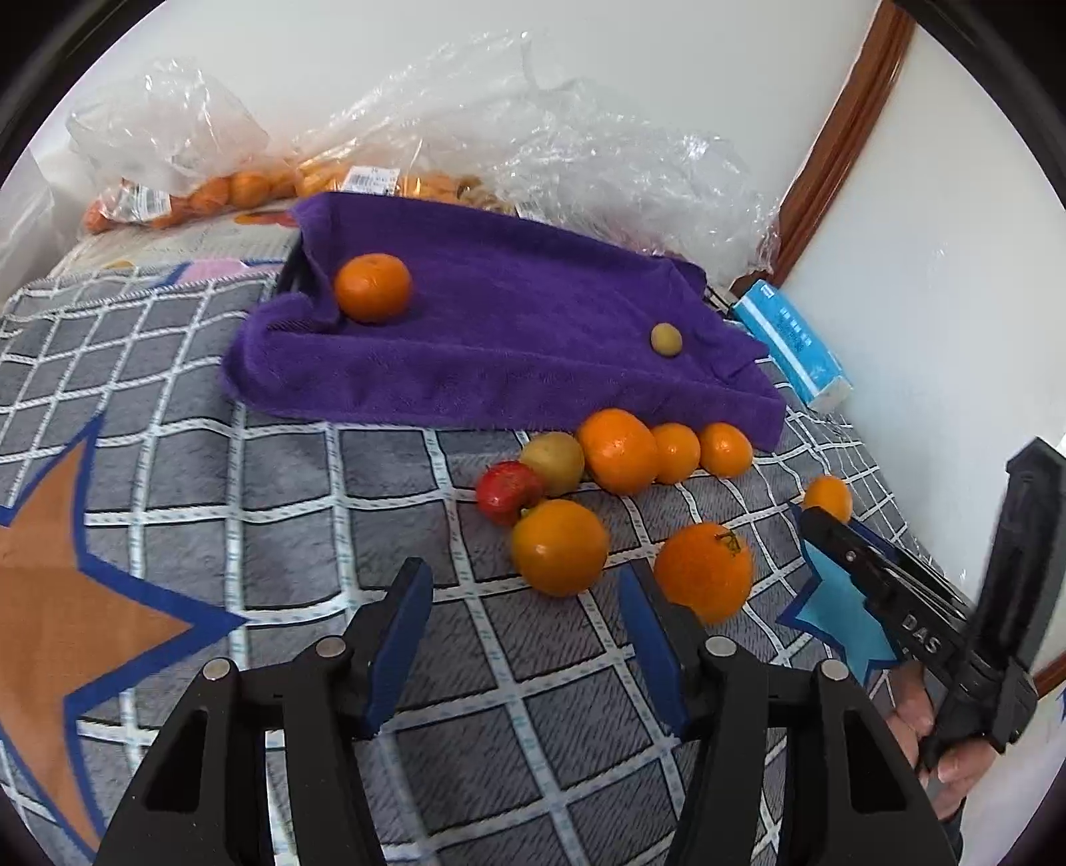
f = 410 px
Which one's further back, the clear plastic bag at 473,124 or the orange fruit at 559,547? The clear plastic bag is the farther one.
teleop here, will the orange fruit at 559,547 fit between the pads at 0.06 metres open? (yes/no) yes
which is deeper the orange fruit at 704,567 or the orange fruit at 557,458 The orange fruit at 557,458 lies farther out.
